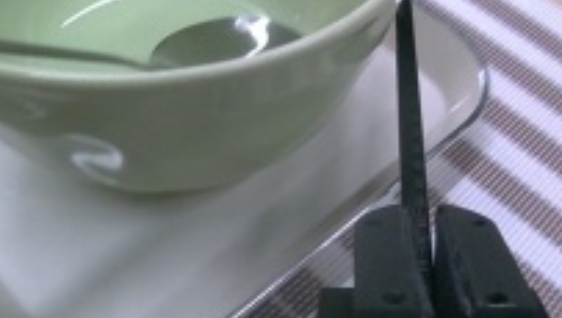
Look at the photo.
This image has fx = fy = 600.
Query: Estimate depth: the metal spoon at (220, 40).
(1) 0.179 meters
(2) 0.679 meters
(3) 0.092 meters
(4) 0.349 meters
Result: (1)
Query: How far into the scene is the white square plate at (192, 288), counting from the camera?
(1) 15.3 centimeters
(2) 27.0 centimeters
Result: (1)
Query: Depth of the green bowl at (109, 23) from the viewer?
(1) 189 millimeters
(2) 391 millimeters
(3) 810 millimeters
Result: (1)
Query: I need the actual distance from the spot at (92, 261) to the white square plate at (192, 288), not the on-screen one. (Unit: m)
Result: 0.026 meters.
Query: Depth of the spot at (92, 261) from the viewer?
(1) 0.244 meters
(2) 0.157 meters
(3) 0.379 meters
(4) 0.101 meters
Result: (2)
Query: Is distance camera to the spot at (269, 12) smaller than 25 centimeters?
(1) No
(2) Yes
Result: (2)
